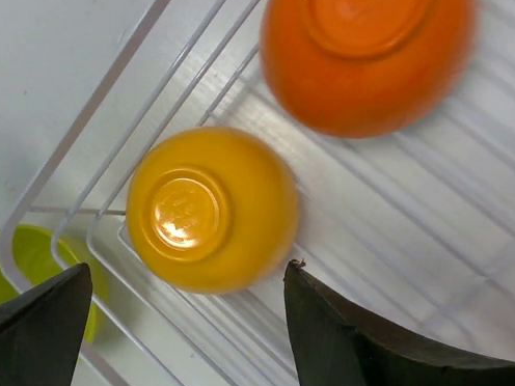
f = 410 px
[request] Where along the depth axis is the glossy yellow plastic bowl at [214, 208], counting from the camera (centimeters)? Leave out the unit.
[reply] 21.3
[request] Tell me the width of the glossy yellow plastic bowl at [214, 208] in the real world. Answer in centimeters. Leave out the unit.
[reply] 9.8
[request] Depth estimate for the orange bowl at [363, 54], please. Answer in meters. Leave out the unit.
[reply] 0.188
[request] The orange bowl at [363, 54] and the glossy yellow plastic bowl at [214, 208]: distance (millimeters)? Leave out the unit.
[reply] 101
